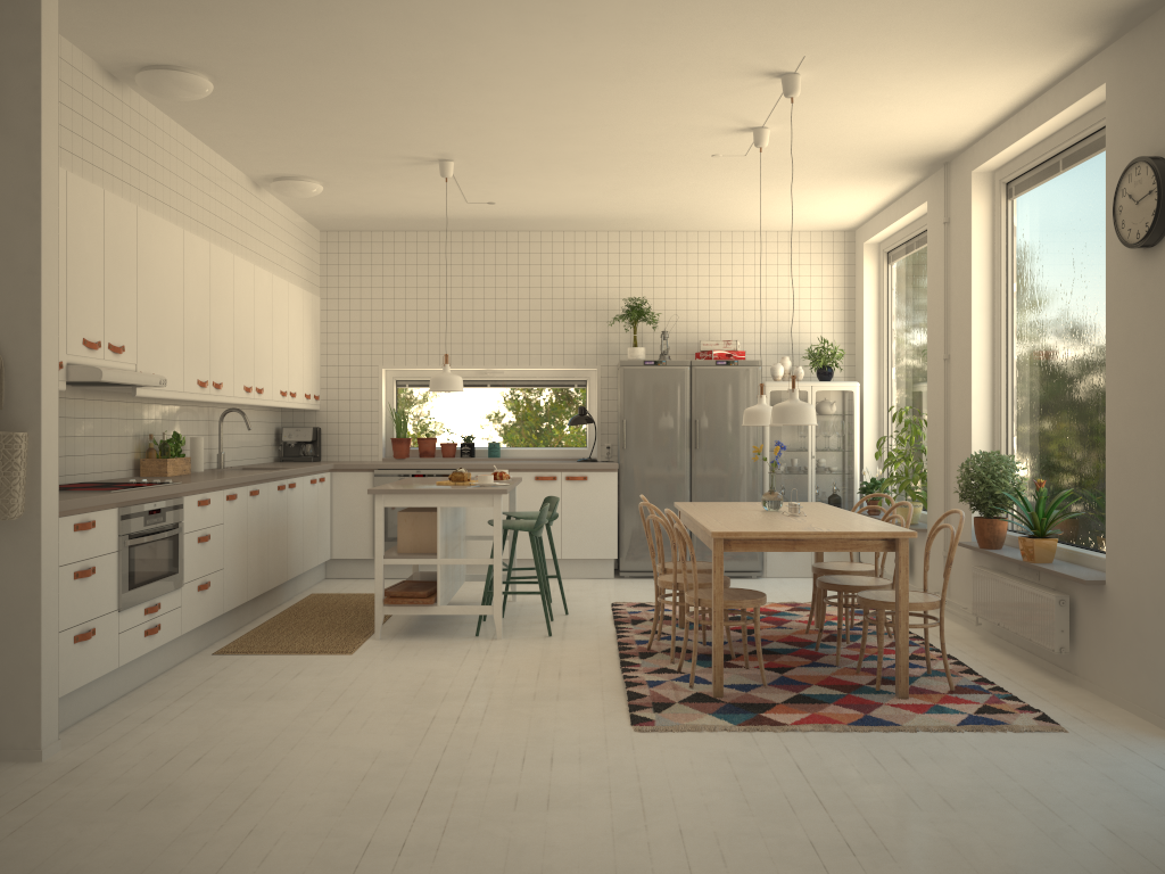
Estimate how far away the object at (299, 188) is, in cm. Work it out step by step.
Edges: (268, 185), (323, 189)
True size: about 37.6 cm
Apparent size = sqrt((323 - 268)^2 + (189 - 185)^2) = 55 px
Focal length: about 1010 px
Distance from the camera = focal length * true size / apparent size = 1010 * 37.6 / 55 = 690.5 cm
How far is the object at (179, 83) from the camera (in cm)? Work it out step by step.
Edges: (136, 73), (211, 93)
True size: about 37.4 cm
Apparent size = sqrt((211 - 136)^2 + (93 - 73)^2) = 78 px
Distance from the camera = focal length * true size / apparent size = 1010 * 37.4 / 78 = 484.3 cm
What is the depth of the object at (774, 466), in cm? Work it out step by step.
Edges: (775, 441), (775, 510)
True size: about 38.1 cm
Apparent size = 510 - 441 = 69 px
Distance from the camera = focal length * true size / apparent size = 1010 * 38.1 / 69 = 557.7 cm
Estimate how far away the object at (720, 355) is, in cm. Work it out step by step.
Edges: (695, 355), (745, 355)
True size: about 42.2 cm
Apparent size = 745 - 695 = 50 px
Distance from the camera = focal length * true size / apparent size = 1010 * 42.2 / 50 = 852.4 cm
